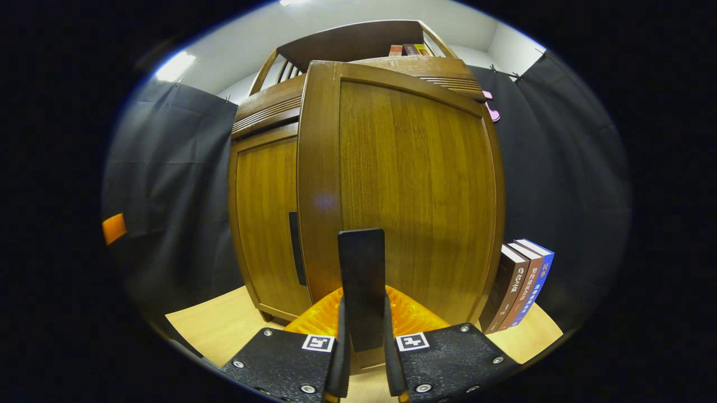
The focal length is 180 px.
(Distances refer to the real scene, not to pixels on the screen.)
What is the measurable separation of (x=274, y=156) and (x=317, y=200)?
24.5cm

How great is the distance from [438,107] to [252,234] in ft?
1.464

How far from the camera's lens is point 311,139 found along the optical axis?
0.149 metres

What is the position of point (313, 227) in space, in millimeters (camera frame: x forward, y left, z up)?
(150, 41, -21)

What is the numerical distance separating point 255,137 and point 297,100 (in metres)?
0.134

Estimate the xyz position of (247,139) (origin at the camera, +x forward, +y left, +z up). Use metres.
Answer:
(0.333, 0.267, 0.178)

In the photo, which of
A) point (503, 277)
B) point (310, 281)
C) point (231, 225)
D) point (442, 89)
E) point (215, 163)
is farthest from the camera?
point (215, 163)

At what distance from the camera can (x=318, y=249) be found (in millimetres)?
150

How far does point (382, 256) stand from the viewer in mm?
117

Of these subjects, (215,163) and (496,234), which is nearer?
(496,234)

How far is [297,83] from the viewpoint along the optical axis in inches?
11.87

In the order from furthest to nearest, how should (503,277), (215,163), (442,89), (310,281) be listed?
(215,163) > (503,277) > (442,89) > (310,281)

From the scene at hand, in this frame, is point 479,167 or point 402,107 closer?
point 402,107

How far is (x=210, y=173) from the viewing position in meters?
0.795

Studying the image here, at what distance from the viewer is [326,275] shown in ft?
0.495

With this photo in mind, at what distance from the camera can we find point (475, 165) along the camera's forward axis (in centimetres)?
21.2

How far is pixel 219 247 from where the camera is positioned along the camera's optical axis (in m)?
0.840

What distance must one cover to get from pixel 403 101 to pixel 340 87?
75 mm

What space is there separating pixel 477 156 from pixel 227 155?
4.349 feet

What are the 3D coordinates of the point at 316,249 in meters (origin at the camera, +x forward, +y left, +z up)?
(0.150, 0.039, -0.044)

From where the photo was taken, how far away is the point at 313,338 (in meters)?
0.063

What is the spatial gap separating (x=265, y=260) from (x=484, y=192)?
0.451 metres

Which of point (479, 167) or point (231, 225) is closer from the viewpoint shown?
point (479, 167)
